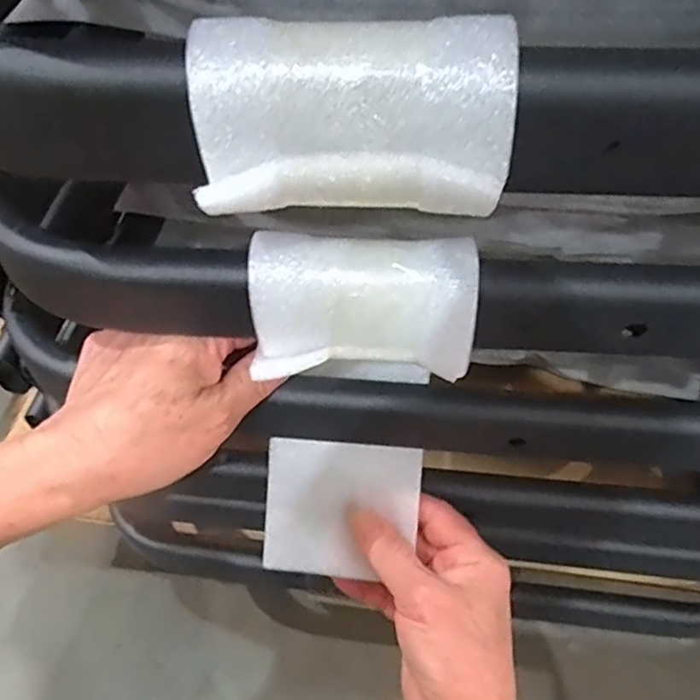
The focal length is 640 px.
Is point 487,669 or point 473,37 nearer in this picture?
point 473,37

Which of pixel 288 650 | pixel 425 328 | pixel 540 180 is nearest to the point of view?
pixel 540 180

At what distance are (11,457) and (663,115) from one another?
238 millimetres

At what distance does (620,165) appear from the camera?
0.171 metres

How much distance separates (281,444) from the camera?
33.4cm

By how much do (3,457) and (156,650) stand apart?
0.449m

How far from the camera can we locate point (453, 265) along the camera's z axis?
21.8cm

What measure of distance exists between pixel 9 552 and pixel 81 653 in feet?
0.425

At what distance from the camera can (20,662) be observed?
600 millimetres

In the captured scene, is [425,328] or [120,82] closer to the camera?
[120,82]

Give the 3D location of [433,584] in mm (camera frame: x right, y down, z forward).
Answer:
(39, 109, 296)

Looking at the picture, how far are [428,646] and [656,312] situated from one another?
17.4 cm

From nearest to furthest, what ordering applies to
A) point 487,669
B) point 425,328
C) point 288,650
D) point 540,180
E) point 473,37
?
point 473,37
point 540,180
point 425,328
point 487,669
point 288,650

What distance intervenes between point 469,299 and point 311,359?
0.063 metres

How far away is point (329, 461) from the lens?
1.096 ft

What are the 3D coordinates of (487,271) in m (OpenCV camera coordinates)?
(0.048, -0.027, 0.223)

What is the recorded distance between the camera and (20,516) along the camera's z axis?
231mm

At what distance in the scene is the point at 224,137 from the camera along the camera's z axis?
0.530 ft

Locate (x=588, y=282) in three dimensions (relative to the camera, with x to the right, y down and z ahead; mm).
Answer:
(84, -24, 225)

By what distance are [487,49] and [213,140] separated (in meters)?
0.070

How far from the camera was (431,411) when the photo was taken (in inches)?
11.76

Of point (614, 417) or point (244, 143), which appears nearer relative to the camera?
point (244, 143)

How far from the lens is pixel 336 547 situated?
335mm
